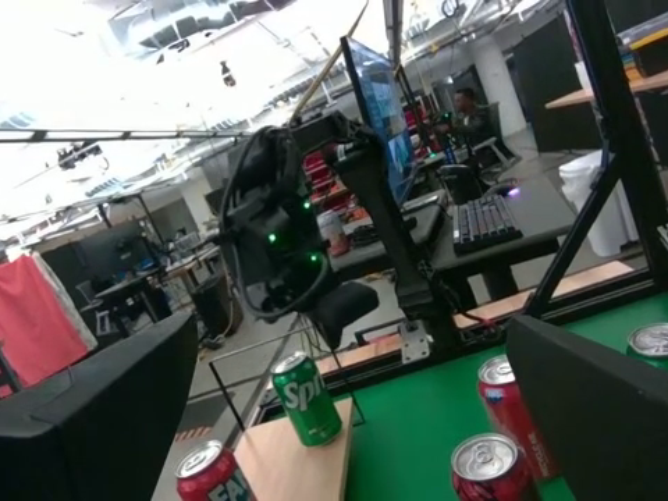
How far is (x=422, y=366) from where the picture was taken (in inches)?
31.95

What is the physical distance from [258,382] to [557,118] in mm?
3635

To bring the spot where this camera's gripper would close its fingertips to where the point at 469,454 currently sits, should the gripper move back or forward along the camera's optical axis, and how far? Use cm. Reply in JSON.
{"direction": "forward", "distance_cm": 27.6}

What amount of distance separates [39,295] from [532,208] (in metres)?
5.53

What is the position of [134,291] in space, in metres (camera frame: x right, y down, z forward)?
(-1.952, 0.400, 4.294)

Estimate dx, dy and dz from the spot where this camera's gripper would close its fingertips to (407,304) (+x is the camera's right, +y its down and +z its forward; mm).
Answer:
(118, 71, 665)

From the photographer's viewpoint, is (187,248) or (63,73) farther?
(187,248)

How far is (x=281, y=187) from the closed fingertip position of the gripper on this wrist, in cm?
37.7

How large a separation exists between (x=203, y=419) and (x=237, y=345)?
123.1 centimetres

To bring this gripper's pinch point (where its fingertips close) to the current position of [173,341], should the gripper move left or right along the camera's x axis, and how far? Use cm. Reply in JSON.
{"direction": "left", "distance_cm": 3.7}

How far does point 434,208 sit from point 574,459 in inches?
52.15

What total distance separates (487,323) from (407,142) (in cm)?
88.2

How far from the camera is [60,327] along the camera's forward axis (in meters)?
5.11

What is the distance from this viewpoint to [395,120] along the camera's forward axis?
4.683ft

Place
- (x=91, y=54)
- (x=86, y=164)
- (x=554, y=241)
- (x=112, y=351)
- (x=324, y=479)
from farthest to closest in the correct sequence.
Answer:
(x=86, y=164), (x=91, y=54), (x=554, y=241), (x=324, y=479), (x=112, y=351)

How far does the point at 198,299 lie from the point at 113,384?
4752mm

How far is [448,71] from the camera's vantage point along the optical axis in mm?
4801

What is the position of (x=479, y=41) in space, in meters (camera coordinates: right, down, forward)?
(1.489, -2.156, 4.705)

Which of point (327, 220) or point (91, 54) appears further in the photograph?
point (91, 54)

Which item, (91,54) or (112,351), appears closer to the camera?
(112,351)

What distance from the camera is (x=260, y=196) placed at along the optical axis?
1.530 feet

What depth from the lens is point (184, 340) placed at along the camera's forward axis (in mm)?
96

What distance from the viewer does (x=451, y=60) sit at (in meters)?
4.77

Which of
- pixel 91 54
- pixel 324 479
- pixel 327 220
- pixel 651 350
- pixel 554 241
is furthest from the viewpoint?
pixel 91 54

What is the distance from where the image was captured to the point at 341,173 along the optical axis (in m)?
0.71

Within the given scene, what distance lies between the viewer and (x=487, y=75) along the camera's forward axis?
15.736 feet

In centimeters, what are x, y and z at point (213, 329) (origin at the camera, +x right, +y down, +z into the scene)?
(-125.8, 81.8, 462.9)
